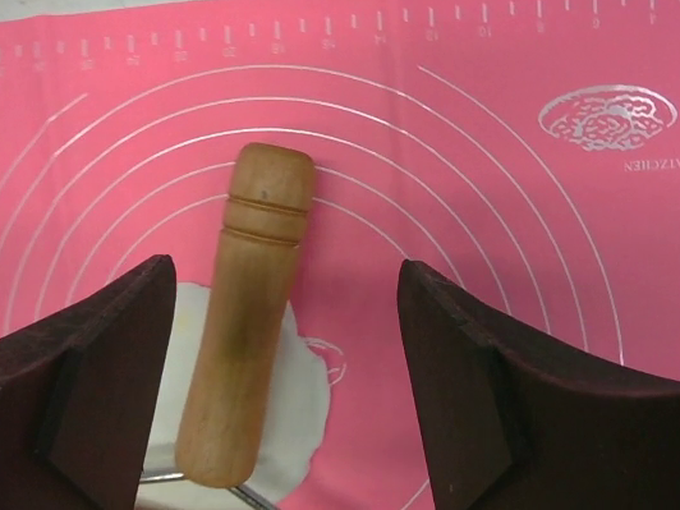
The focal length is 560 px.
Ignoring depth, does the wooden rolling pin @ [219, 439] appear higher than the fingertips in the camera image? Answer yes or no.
no
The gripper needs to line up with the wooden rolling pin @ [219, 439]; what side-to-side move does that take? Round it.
left 2 centimeters
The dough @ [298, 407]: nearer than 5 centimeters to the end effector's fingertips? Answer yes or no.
no
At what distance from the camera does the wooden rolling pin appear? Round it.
18 centimeters
